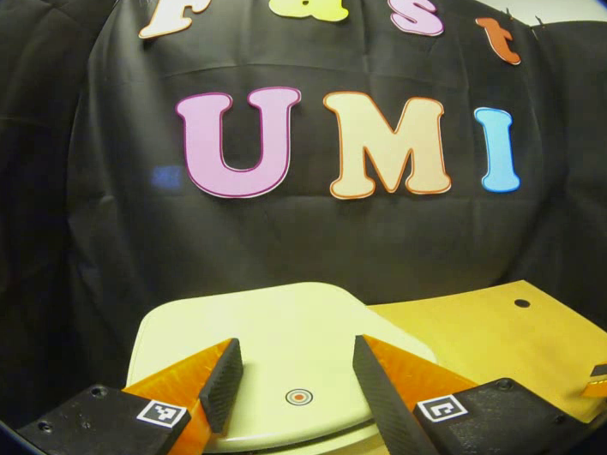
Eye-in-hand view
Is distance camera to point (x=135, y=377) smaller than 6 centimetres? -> nope
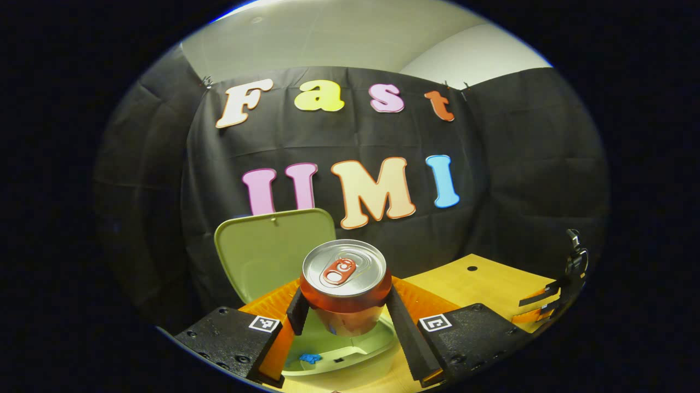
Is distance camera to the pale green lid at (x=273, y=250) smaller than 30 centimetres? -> yep
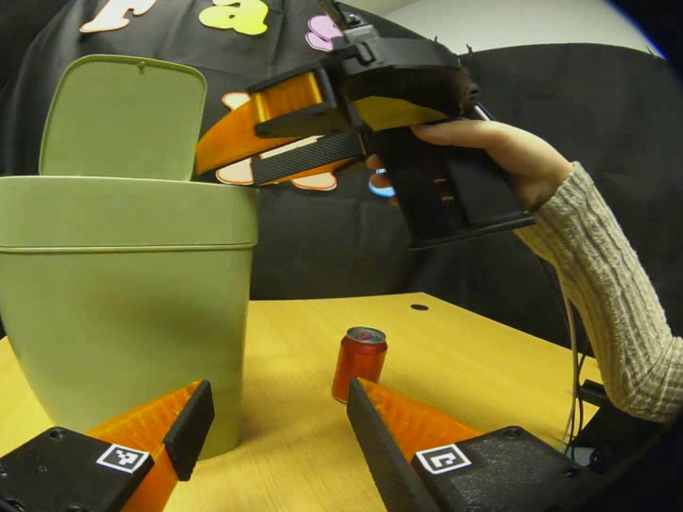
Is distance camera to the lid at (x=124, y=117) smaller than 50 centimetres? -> yep
